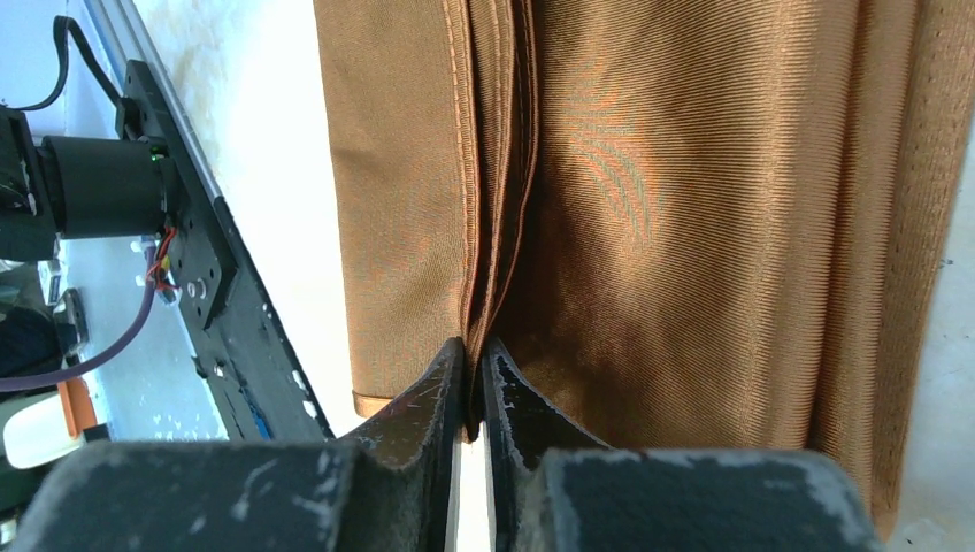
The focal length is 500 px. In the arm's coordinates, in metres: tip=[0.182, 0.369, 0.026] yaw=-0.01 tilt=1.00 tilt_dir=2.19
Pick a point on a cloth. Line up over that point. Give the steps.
Cloth: pixel (647, 177)
Spot straight below the gripper: (497, 341)
Gap right in the image ≈ 0.049 m
Gap up in the image ≈ 0.048 m
Image right, in the arm's axes = (cos(yaw), sin(yaw)) = (cos(-0.01), sin(-0.01)) = (1.000, -0.010)
Image up, in the arm's axes = (-sin(yaw), cos(yaw)) = (0.010, 1.000)
Move = gap right × image right + gap up × image up = 0.049 × (1.000, -0.010) + 0.048 × (0.010, 1.000) = (0.049, 0.048) m
Target = tip + move = (0.182, 0.369) + (0.049, 0.048) = (0.231, 0.417) m
Length of the move = √(0.049² + 0.048²) = 0.069 m
Already lined up (within 0.02 m)? 0.069 ≥ 0.02, so no
